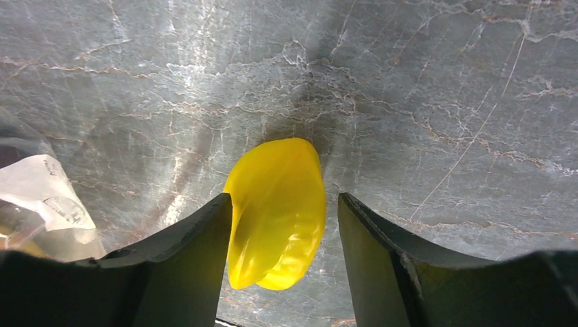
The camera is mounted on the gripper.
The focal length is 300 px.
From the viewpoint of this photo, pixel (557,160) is 5.8 in away.
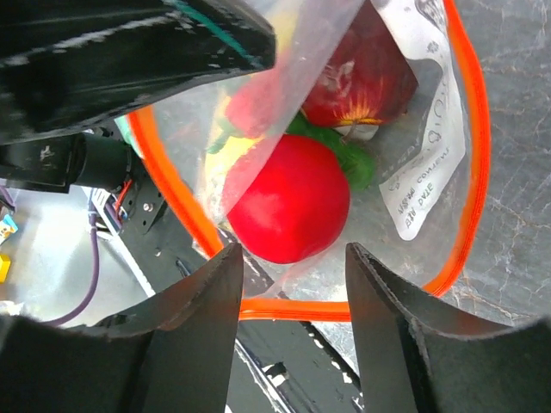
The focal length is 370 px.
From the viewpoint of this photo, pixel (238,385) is 13.2 in away.
